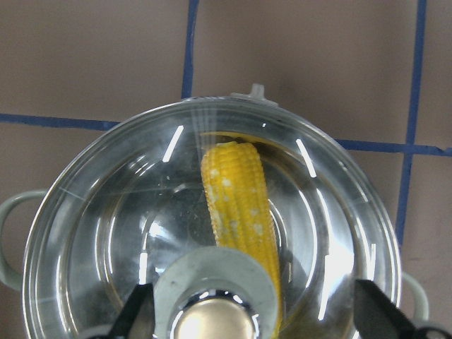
Which horizontal and vertical shift centers the end effector on the corn at pixel x=237, y=191? Use centimetres.
Answer: left by 0.5 centimetres / up by 3.5 centimetres
For this image, determine the depth of the corn at pixel x=237, y=191. Use centimetres.
Answer: 24.5 centimetres
